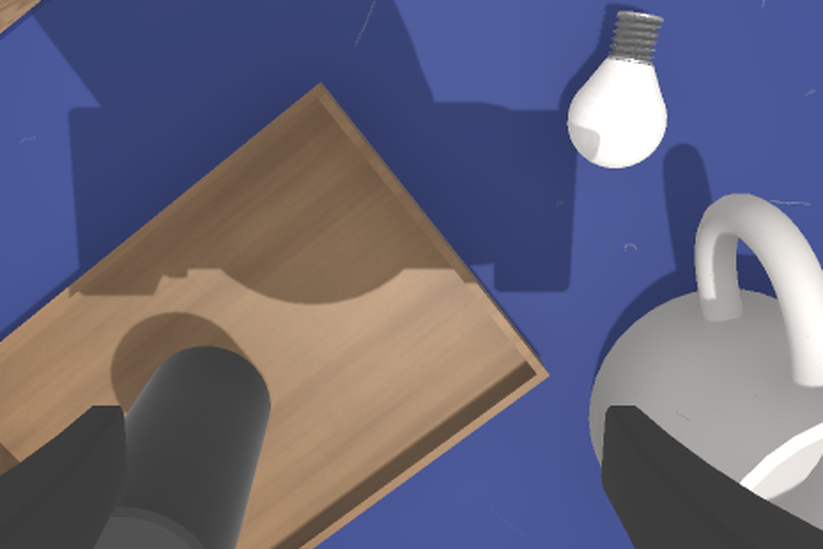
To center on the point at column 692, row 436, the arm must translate right.
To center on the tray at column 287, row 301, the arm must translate left.
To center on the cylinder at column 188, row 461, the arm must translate left.
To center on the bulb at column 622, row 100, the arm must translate right.
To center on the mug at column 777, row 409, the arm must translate right.
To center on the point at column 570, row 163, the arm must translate right.
